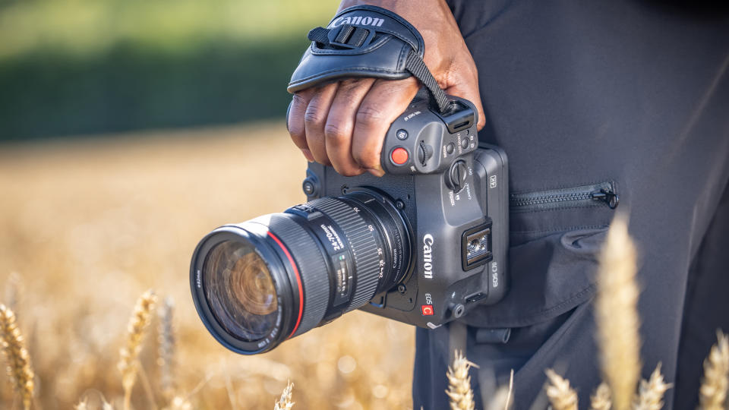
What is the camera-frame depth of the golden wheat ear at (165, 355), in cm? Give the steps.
Edges: (166, 297), (166, 400)
Physical size parallel to the image plane ≈ 7.4 cm
Size in pixels = 400 - 297 = 103 px
Focal length ≈ 1490 px
Depth = focal length × physical size / size in pixels = 1490 × 7.4 / 103 = 107.0 cm
